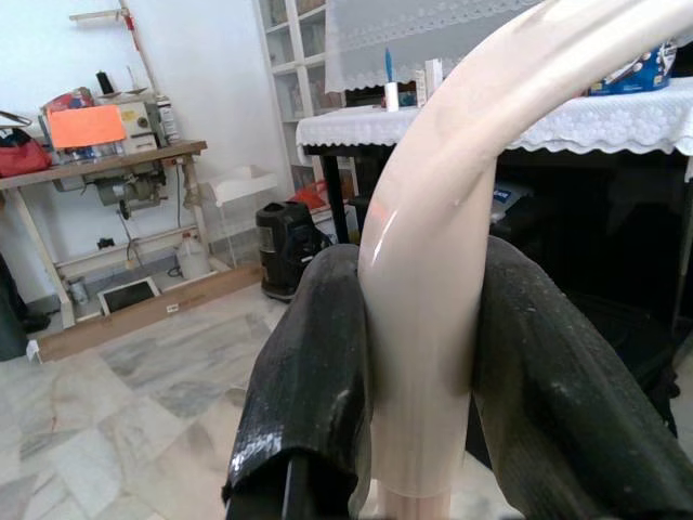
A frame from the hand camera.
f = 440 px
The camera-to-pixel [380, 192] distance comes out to 6.8 centimetres.
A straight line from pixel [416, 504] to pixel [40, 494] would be 141.2 centimetres long.
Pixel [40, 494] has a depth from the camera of 111.2 centimetres.
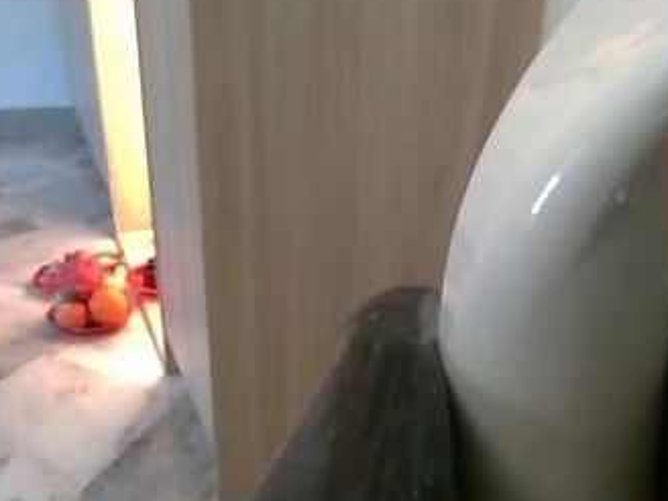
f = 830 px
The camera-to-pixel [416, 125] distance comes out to 107.0 centimetres.
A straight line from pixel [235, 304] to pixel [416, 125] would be 33.3 centimetres long.
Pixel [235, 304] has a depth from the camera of 110.4 centimetres.
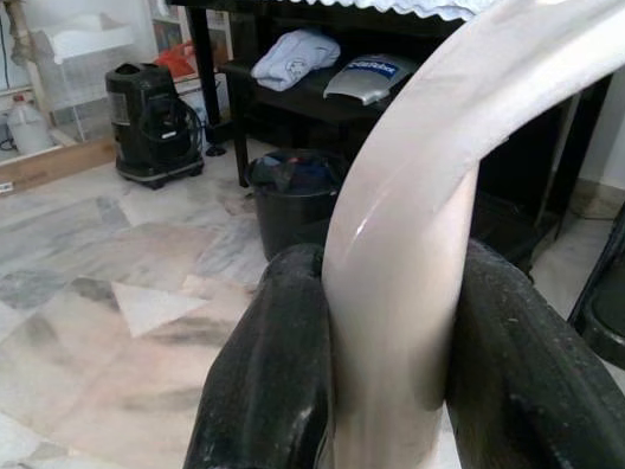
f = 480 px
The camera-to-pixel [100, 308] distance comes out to 124.0 centimetres.
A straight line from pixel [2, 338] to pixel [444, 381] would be 135.8 centimetres long.
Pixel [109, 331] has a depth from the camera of 117.3 centimetres.
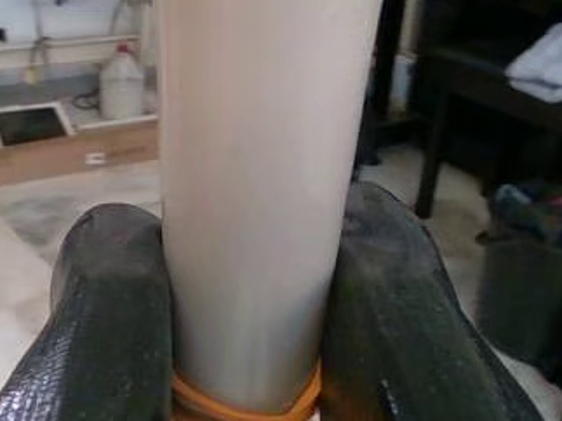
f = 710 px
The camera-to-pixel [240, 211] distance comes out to 7.4 centimetres.
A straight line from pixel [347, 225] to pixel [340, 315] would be 1.3 centimetres long.
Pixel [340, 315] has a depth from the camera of 8.4 centimetres.
